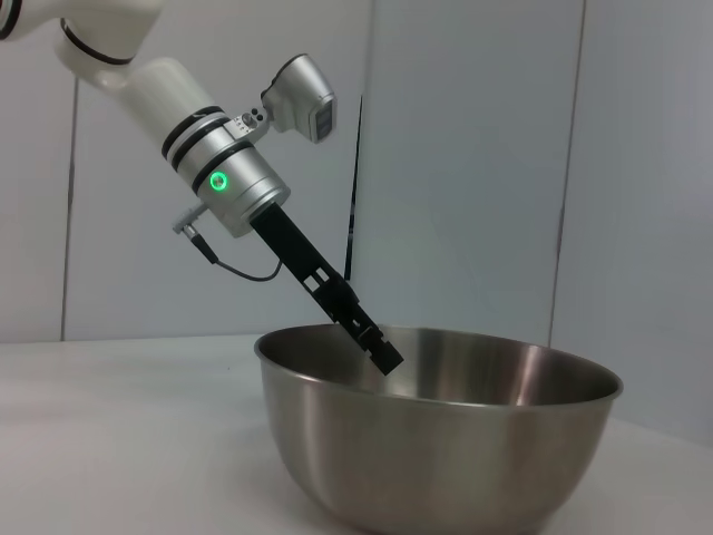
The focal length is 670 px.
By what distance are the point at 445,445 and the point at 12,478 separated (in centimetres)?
25.4

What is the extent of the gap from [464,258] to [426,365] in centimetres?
32.3

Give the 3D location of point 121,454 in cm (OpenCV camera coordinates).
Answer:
(-15.9, 12.2, 44.7)

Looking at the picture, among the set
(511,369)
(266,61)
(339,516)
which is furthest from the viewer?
(266,61)

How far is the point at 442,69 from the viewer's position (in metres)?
0.847

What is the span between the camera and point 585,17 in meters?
0.681

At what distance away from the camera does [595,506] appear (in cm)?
42.4

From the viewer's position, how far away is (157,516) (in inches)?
14.26

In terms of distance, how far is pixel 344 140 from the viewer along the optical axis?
952mm

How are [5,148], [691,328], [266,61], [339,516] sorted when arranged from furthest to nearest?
1. [266,61]
2. [5,148]
3. [691,328]
4. [339,516]

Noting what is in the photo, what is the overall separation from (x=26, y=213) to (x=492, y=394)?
55.6 cm

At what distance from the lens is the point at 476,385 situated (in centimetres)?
50.1

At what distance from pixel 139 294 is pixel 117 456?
41.8cm

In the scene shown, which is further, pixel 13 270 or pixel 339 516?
pixel 13 270

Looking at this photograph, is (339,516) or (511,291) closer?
(339,516)

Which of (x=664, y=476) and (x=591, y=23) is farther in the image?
(x=591, y=23)

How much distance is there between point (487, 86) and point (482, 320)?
27.3 cm

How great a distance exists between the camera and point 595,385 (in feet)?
1.386

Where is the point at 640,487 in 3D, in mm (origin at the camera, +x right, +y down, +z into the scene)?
(189, 150, 467)

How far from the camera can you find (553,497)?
1.148ft

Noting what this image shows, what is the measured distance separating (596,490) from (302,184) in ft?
1.953

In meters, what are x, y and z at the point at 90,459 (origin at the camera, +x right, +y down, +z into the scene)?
(-0.174, 0.121, 0.433)

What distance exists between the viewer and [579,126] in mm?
688
